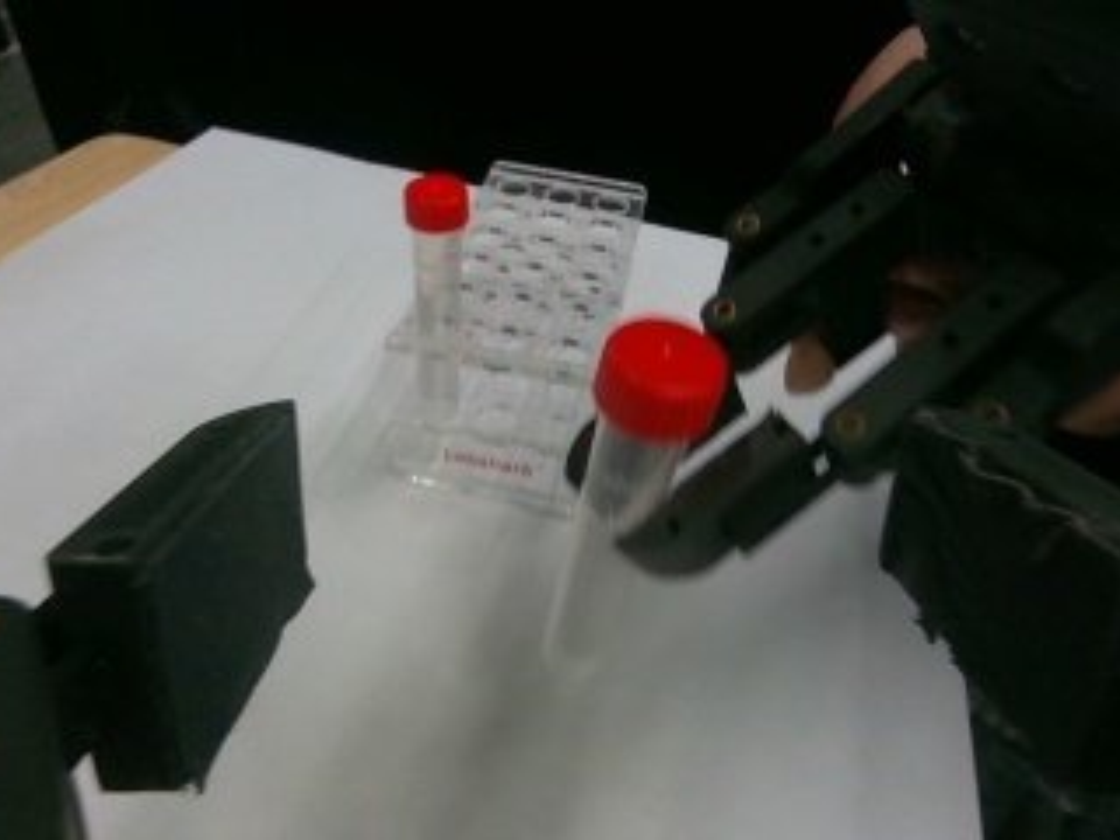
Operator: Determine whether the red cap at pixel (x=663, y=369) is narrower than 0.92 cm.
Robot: No.
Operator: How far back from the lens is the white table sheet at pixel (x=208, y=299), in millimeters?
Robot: 404 mm.
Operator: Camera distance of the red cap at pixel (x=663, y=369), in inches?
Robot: 4.9 in.
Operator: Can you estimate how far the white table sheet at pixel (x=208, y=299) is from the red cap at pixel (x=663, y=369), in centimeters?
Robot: 34.3 cm.
